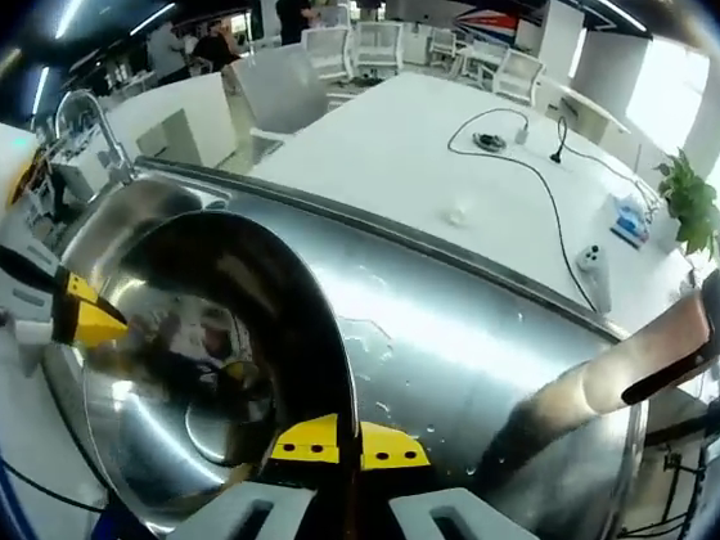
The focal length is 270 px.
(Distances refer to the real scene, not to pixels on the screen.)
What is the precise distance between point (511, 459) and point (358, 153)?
22.55 inches

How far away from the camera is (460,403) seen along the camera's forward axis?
0.717ft

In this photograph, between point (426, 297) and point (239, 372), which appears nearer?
point (239, 372)

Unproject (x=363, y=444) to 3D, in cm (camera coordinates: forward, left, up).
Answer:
(8.0, -0.1, -6.0)

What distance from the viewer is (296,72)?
1.03 meters

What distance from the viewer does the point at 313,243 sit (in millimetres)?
328

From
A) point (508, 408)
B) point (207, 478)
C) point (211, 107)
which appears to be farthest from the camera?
point (211, 107)

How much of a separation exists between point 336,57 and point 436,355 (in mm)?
2505

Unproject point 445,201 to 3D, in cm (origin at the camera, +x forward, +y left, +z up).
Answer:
(45.2, -14.9, 12.2)

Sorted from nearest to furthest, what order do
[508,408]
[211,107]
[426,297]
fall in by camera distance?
[508,408] → [426,297] → [211,107]

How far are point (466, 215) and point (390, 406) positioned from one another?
0.34 metres

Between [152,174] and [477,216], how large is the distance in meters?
0.70

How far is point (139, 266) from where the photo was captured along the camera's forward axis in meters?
0.13

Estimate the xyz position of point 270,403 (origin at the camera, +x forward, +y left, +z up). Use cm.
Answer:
(15.2, 5.7, -8.4)

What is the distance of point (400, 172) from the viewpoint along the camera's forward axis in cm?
49.8

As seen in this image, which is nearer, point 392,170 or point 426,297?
point 426,297

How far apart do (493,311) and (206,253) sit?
27.9cm

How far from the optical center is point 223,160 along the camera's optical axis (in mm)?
1858

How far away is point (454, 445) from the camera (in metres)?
0.20

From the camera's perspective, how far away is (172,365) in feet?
0.50

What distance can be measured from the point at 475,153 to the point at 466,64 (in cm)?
350.3

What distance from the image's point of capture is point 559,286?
0.35m

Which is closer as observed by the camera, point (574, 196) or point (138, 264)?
point (138, 264)
